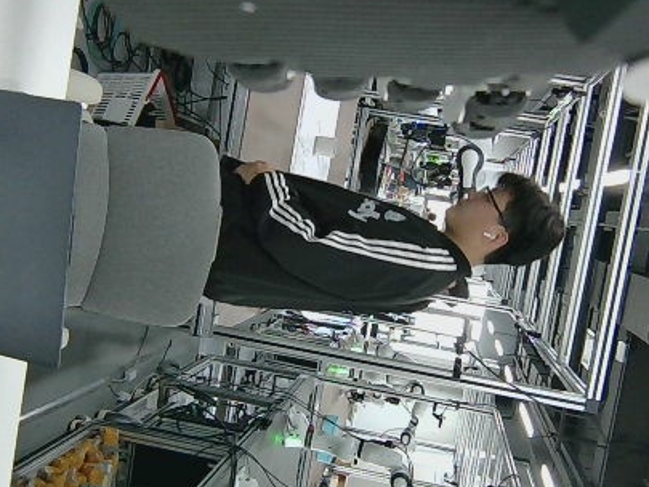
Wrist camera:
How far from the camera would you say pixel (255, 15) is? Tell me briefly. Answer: About 11 cm from the camera.
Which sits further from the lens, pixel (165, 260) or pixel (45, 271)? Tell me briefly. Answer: Farther: pixel (165, 260)
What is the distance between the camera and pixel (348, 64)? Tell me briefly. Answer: 12 cm.
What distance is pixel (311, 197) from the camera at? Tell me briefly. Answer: That's 161 cm.
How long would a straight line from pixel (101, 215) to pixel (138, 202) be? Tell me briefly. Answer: Best guess: 7 cm.
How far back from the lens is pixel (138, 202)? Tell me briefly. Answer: Estimated at 125 cm.
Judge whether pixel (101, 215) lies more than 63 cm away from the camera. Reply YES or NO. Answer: YES
